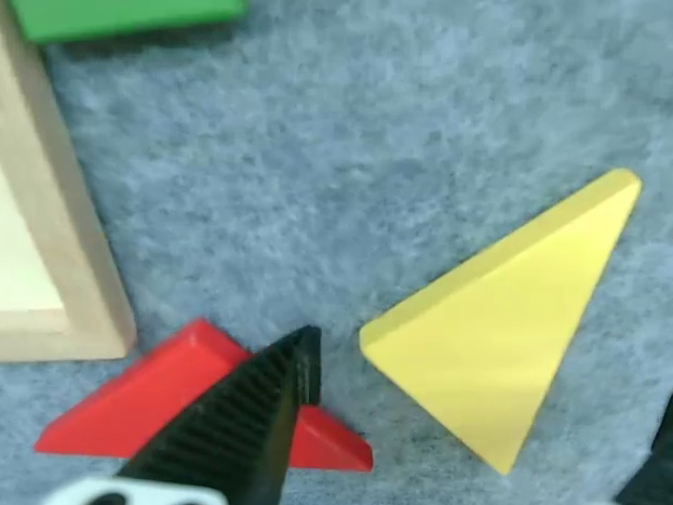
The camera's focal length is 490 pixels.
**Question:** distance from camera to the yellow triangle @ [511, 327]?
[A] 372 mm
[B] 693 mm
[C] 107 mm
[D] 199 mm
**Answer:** [C] 107 mm

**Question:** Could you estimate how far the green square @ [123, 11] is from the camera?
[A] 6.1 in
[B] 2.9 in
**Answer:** [B] 2.9 in

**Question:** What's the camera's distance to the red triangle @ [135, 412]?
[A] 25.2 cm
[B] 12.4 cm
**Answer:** [B] 12.4 cm

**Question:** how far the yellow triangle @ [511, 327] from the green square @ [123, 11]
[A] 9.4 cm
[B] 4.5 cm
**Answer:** [A] 9.4 cm

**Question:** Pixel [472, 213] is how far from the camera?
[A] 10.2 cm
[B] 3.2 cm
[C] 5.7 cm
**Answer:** [A] 10.2 cm

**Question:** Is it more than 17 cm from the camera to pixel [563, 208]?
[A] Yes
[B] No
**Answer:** [B] No

